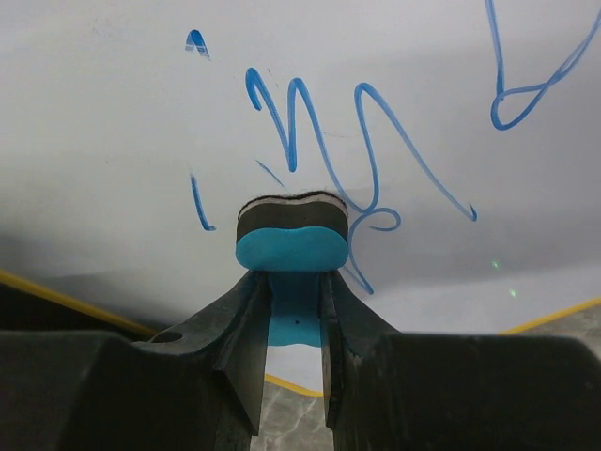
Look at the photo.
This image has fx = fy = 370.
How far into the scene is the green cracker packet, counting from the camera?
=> Not in frame.
